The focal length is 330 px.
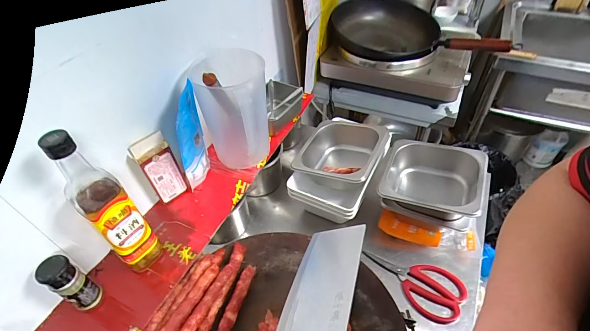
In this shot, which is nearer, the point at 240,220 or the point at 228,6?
the point at 240,220

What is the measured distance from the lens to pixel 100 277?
548 mm

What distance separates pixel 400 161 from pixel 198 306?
18.56 inches

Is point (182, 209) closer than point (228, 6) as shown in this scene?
Yes

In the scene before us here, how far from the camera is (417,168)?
694 mm

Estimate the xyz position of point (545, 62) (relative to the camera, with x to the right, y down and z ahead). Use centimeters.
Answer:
(91.1, -37.4, 118.4)

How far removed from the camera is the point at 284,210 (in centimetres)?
82.2

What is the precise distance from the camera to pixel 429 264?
0.631m

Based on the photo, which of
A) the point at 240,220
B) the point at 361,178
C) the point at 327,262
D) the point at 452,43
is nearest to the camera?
the point at 327,262

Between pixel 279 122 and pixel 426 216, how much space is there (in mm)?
365

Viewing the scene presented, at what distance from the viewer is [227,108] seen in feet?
1.957

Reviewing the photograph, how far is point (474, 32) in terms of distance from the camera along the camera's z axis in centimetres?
131.4

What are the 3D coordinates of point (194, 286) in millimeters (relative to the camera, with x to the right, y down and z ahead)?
(-155, 187, 503)

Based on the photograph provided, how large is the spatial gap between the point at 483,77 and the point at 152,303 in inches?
54.87

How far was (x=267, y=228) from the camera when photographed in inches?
29.11

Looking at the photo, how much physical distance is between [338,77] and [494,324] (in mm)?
903

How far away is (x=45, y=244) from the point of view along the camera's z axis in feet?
1.528

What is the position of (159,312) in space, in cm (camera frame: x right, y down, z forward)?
(-20.5, 22.3, 49.4)

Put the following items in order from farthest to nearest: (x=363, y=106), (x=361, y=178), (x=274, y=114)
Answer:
1. (x=363, y=106)
2. (x=274, y=114)
3. (x=361, y=178)

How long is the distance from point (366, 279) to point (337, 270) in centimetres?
18.8

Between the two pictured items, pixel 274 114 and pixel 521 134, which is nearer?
pixel 274 114

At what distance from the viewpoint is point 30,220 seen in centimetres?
44.1

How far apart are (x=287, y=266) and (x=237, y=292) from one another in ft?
0.308
